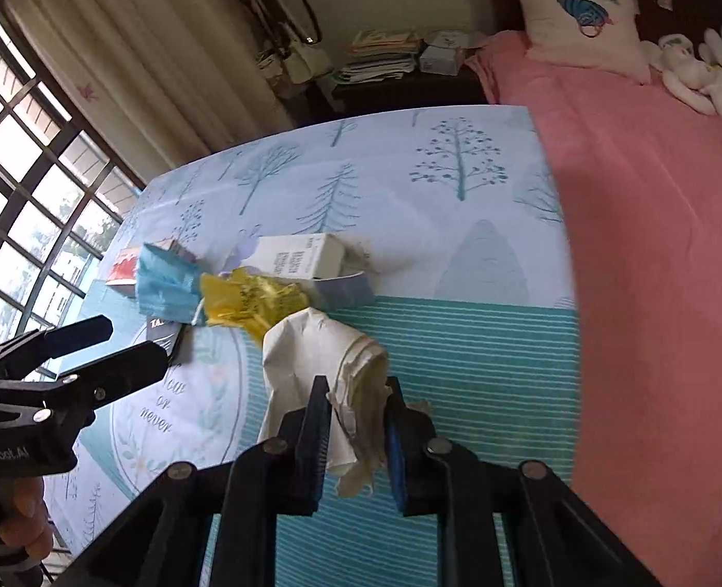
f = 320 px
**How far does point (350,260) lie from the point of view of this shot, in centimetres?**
Around 21.4 cm.

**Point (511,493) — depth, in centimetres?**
Maybe 6.2 cm.

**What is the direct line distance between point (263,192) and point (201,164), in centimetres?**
It's about 21.6 cm.

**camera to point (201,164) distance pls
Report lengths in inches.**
Somewhere near 17.3 in.

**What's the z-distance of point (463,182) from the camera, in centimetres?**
It's roughly 24.1 cm from the lens.

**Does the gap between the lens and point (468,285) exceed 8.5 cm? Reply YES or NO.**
YES

